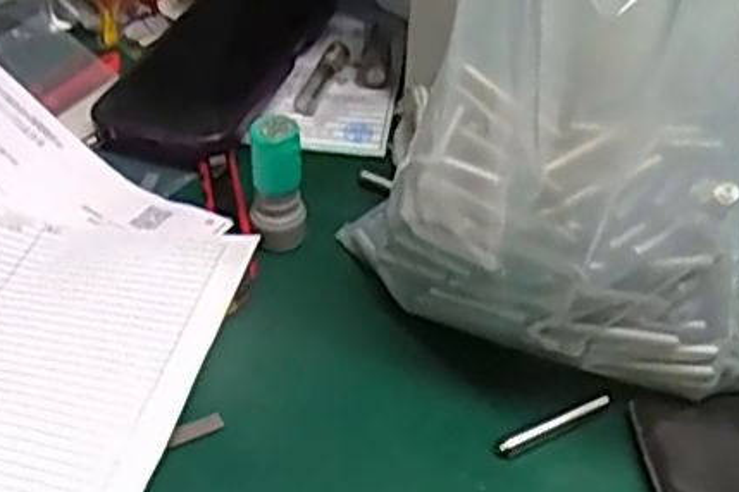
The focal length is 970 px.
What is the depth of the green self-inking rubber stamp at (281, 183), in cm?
41.5
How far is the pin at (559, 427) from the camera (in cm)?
36.0
